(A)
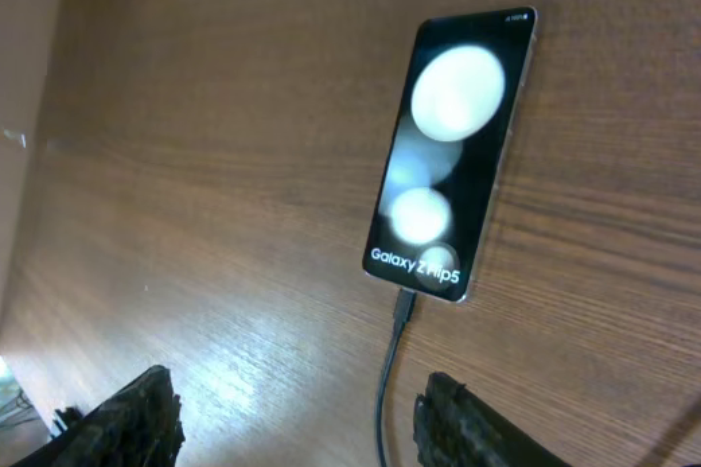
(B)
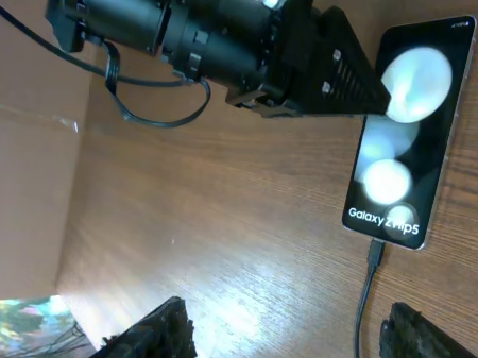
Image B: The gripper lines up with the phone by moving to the right.
